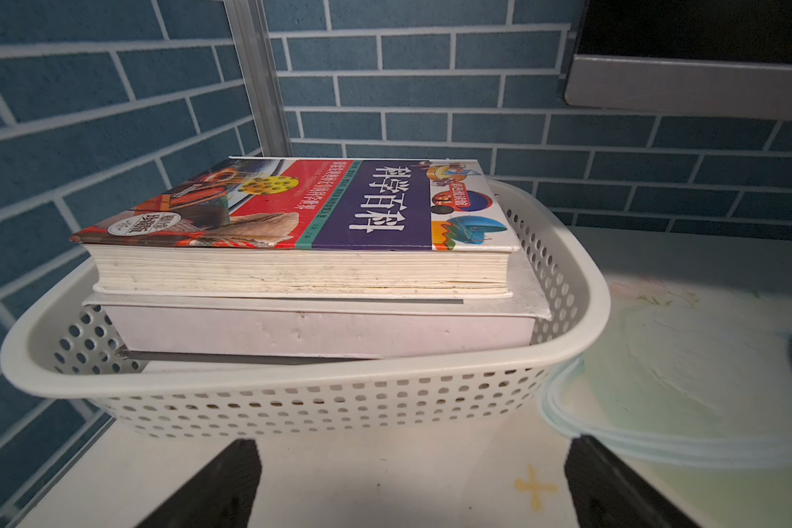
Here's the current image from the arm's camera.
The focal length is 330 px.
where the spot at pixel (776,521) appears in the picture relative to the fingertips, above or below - below
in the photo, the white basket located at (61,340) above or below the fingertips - above
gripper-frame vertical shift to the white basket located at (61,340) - down by 43 millimetres
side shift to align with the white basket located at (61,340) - left by 213 millimetres
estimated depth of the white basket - 198 millimetres
